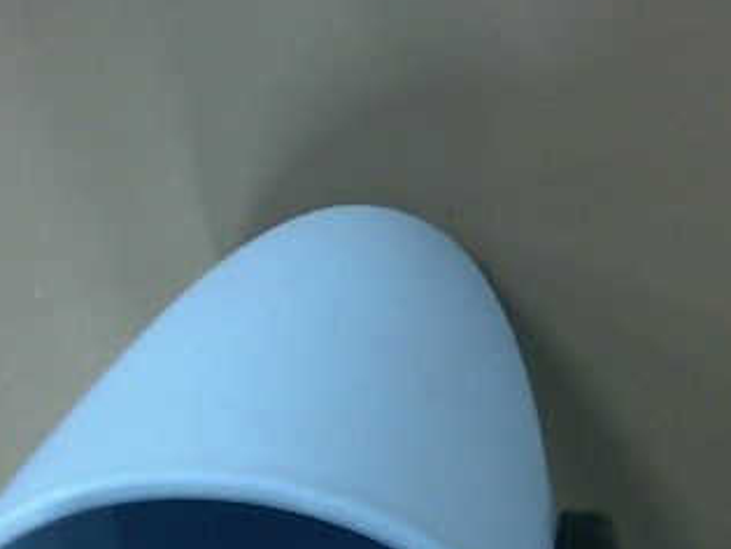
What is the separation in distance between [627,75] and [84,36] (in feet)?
0.332

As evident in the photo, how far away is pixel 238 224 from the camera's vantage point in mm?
209

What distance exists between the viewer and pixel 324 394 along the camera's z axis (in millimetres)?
136

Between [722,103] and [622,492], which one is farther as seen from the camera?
[622,492]

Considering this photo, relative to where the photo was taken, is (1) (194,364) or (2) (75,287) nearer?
(1) (194,364)

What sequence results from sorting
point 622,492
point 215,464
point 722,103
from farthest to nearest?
1. point 622,492
2. point 722,103
3. point 215,464

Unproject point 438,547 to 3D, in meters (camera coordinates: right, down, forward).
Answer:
(0.008, 0.031, 0.119)

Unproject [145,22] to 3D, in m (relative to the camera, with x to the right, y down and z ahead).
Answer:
(-0.041, -0.047, 0.206)

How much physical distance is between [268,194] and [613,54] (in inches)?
2.71

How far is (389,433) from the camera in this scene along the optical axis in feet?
0.433

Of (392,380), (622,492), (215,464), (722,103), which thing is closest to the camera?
(215,464)

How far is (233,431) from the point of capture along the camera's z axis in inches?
4.97

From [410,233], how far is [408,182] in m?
0.016

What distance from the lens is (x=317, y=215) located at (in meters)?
0.196

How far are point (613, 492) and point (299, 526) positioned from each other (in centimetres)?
6.3

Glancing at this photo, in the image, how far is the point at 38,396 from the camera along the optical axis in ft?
0.733

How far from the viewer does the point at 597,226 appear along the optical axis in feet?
0.653

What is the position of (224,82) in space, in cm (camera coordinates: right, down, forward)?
(-2.6, -3.6, 20.4)

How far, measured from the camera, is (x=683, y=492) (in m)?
0.210

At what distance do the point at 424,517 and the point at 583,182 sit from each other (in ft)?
0.310

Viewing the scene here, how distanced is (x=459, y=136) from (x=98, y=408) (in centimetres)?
8.8

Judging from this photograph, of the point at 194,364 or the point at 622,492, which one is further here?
the point at 622,492

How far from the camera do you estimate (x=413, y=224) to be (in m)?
0.196
